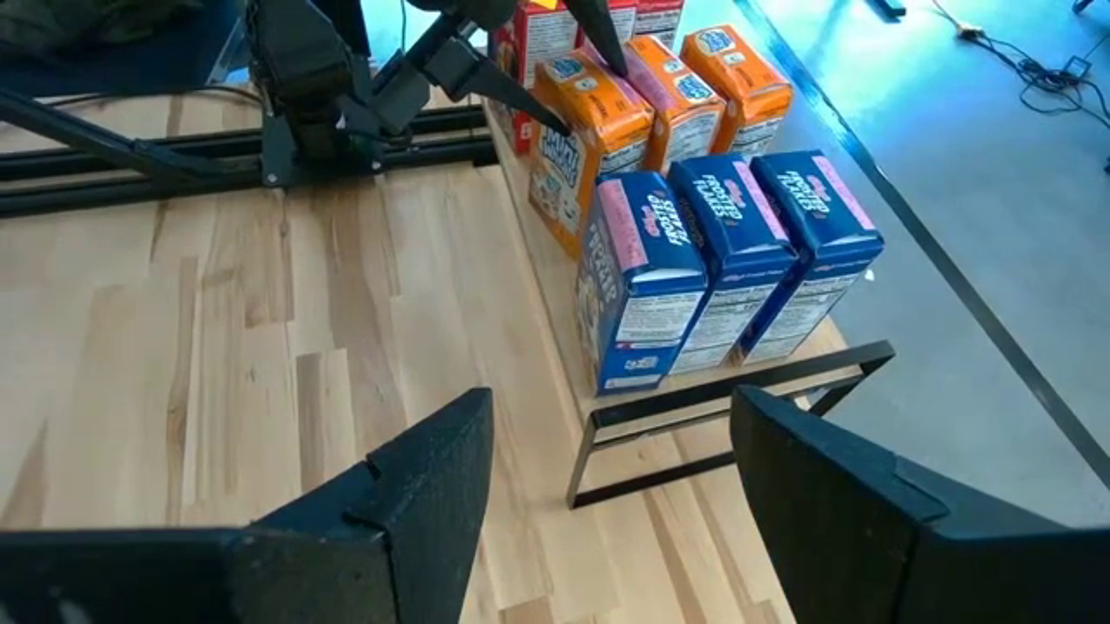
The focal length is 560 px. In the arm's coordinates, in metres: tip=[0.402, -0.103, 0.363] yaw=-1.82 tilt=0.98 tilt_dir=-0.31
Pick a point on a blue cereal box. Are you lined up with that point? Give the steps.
Blue cereal box: pixel (642, 269)
Spot straight below the gripper: below the picture
Gap right in the picture ~ 0.032 m
Gap up in the picture ~ 0.114 m
Picture right, in the arm's axes = (cos(yaw), sin(yaw)) = (cos(-1.82), sin(-1.82)) = (-0.247, -0.969)
Picture up, in the arm's axes = (-sin(yaw), cos(yaw)) = (0.969, -0.247)
Move = gap right * picture right + gap up * picture up = 0.032 * (-0.247, -0.969) + 0.114 * (0.969, -0.247) = (0.103, -0.059) m
Goal = tip + move = (0.402, -0.103) + (0.103, -0.059) = (0.505, -0.162) m
Length of the move = sqrt(0.103**2 + (-0.059)**2) = 0.119 m
Lined up (within 0.02 m)? 0.119 >= 0.02, so no
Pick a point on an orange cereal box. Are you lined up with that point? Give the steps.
Orange cereal box: pixel (687, 104)
Spot straight below the gripper: below the picture
Gap right in the picture ~ 0.067 m
Gap up in the picture ~ 0.236 m
Picture right, in the arm's axes = (cos(yaw), sin(yaw)) = (cos(-1.82), sin(-1.82)) = (-0.247, -0.969)
Picture up, in the arm's axes = (-sin(yaw), cos(yaw)) = (0.969, -0.247)
Move = gap right * picture right + gap up * picture up = 0.067 * (-0.247, -0.969) + 0.236 * (0.969, -0.247) = (0.212, -0.123) m
Goal = tip + move = (0.402, -0.103) + (0.212, -0.123) = (0.614, -0.226) m
Length of the move = sqrt(0.212**2 + (-0.123)**2) = 0.245 m
Lined up (within 0.02 m)? 0.245 >= 0.02, so no
